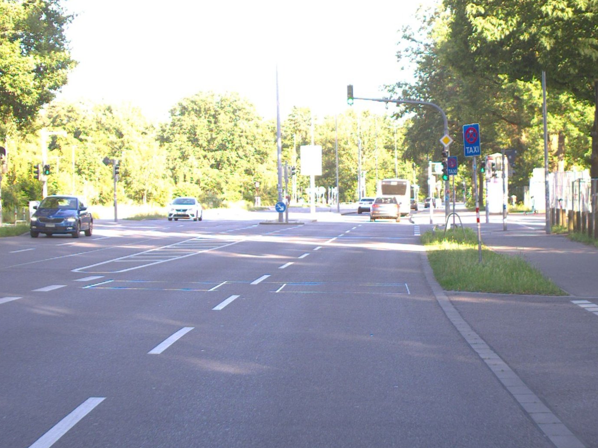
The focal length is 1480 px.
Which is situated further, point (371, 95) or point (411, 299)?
point (371, 95)

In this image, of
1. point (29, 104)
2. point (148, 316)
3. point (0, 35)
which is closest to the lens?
point (148, 316)

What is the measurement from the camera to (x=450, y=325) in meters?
18.0

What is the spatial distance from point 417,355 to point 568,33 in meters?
27.8

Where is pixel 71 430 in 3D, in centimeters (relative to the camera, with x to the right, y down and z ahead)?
(-148, 134, 968)

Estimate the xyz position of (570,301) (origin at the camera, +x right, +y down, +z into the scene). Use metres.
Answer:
(3.97, 1.13, 21.58)

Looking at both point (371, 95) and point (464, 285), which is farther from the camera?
point (371, 95)

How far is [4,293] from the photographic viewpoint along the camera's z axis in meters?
22.3

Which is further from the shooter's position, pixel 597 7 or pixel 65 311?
pixel 597 7

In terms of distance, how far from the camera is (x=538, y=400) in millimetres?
11392

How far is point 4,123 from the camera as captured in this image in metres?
62.1

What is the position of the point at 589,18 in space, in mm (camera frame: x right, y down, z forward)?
(7939, -5593, 40426)

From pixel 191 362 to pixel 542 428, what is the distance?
441cm

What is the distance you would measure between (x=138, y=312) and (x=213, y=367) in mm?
6275

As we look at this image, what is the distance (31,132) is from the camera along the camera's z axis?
6081cm

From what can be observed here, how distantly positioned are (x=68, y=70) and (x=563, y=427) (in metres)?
51.3

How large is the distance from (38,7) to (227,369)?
44.3 m

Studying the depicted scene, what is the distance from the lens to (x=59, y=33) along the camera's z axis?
59.1m

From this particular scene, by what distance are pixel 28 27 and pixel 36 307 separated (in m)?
39.8

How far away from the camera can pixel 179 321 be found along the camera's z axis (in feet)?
59.5

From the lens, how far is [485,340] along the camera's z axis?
630 inches

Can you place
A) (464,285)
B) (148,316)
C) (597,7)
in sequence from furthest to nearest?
(597,7) > (464,285) > (148,316)

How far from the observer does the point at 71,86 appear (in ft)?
193
